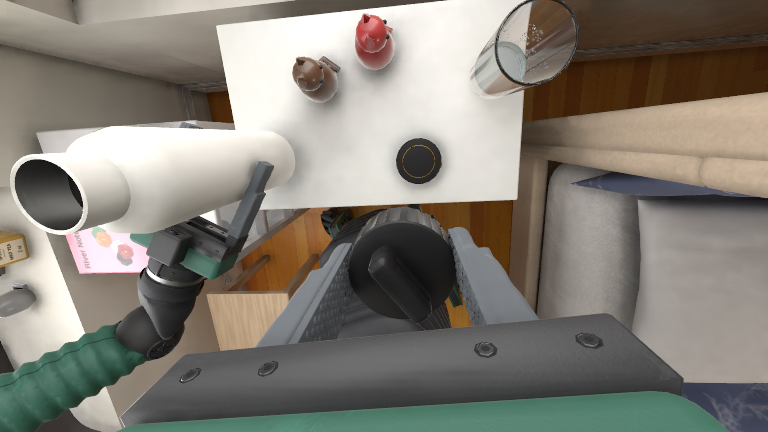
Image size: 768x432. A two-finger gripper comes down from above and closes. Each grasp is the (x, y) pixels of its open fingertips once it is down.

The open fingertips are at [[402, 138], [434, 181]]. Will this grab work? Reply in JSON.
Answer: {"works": true}

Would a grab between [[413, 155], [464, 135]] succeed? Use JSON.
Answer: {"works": false, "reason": "finger_hits_object"}

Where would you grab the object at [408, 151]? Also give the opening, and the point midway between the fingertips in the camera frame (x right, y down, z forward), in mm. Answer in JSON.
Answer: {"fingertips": [[393, 170], [444, 151]], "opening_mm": 90, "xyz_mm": [58, -92, 482]}

